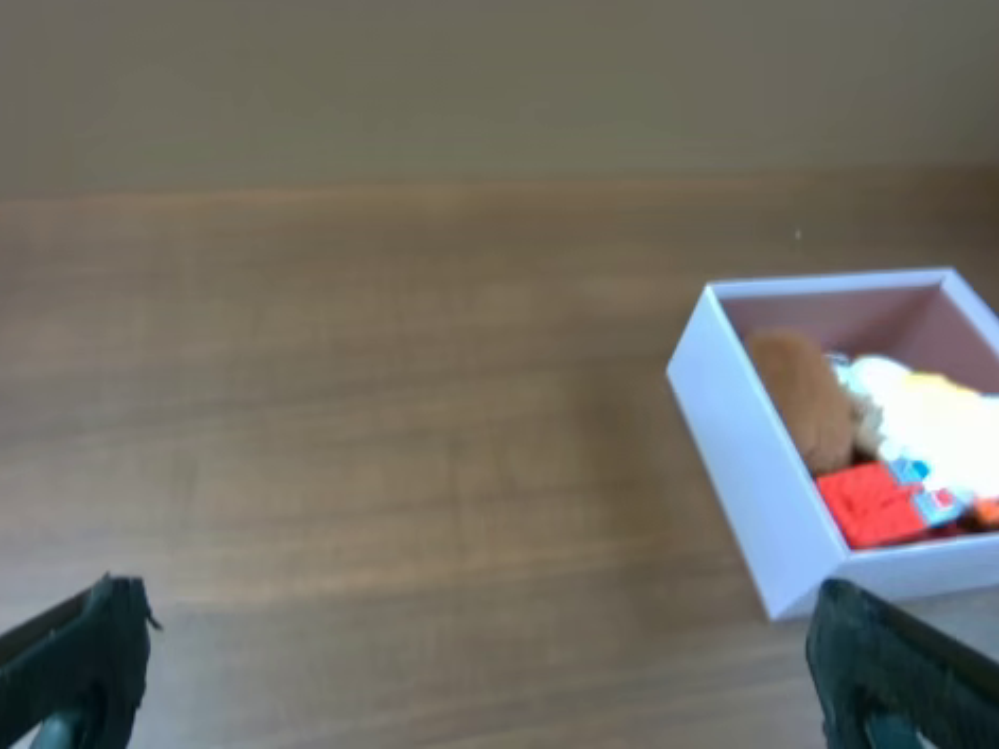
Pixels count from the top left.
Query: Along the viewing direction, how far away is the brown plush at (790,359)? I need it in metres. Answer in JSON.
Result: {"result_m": 0.423}
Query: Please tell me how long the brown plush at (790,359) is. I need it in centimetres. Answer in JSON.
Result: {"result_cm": 9.2}
